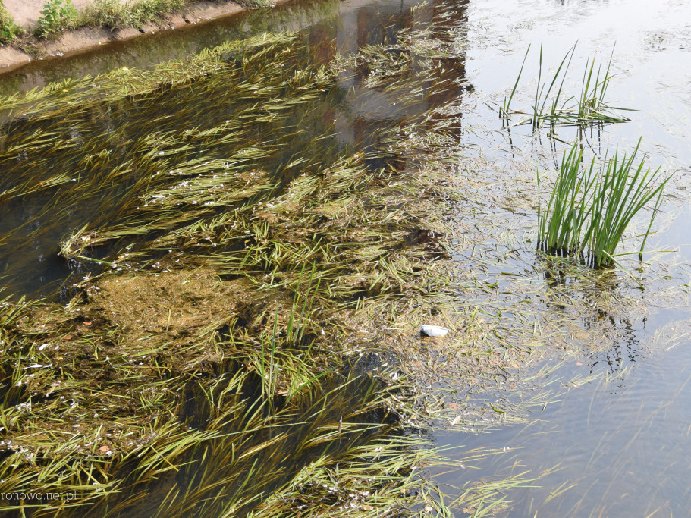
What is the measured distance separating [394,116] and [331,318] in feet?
10.0

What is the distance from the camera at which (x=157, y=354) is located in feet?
8.21

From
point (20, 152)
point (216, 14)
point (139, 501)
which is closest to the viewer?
point (139, 501)

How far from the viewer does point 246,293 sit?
9.70ft

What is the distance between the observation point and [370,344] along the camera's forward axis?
2575 mm

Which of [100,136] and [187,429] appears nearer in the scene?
[187,429]

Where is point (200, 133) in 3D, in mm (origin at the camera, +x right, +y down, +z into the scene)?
(-1301, -1123, 4727)

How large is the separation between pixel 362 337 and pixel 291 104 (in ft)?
11.5

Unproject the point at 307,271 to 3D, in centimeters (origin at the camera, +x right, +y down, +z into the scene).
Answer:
(-23, 8, 314)

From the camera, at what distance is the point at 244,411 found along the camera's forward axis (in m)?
2.26

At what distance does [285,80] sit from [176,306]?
390 centimetres

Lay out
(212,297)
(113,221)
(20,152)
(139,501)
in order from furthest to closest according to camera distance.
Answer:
1. (20,152)
2. (113,221)
3. (212,297)
4. (139,501)

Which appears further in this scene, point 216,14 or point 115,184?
point 216,14

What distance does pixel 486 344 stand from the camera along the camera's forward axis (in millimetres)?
2532

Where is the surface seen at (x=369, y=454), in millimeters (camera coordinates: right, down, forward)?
(93, 753, 2039)

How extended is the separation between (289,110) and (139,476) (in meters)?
4.13

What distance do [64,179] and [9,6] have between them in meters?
4.25

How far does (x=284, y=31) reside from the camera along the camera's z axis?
7.75m

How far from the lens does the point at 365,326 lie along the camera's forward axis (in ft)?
8.79

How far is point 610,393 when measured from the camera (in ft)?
7.54

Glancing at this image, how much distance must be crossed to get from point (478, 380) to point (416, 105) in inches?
145

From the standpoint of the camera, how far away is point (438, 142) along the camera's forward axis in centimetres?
467

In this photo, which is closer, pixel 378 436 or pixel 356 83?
pixel 378 436
